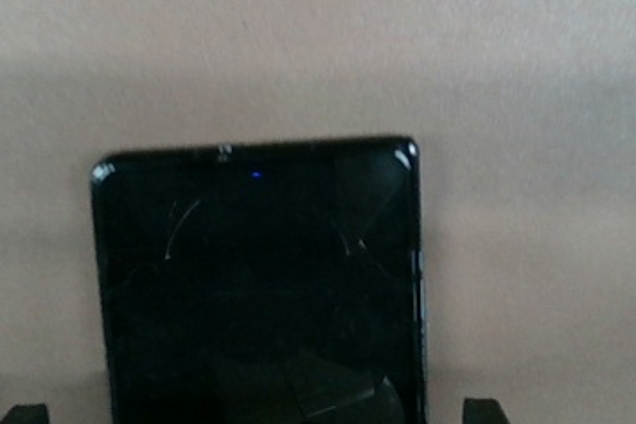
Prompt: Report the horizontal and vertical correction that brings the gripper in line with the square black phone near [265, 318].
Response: 0.1 inches to the right, then 1.0 inches up

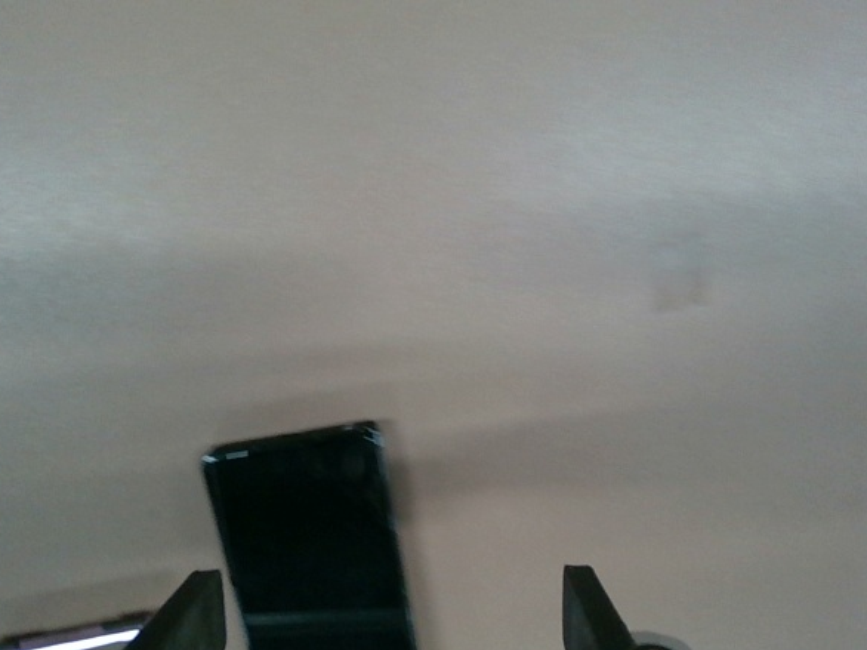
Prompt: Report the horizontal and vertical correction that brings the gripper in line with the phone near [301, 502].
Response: 1.7 inches to the left, then 0.0 inches up

